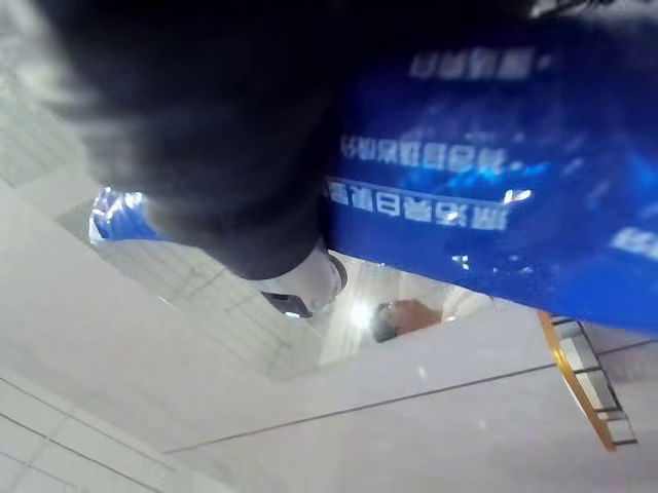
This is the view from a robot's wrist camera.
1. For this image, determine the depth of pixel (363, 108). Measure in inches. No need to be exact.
The depth is 3 inches.
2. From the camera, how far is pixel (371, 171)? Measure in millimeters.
Its depth is about 79 millimeters.
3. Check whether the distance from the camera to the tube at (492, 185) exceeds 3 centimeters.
Yep
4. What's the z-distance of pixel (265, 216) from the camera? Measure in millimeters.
Maybe 77 millimeters.
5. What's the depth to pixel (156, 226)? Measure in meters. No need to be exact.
It's 0.08 meters away.
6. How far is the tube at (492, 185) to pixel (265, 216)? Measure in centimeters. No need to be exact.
About 5 centimeters apart.
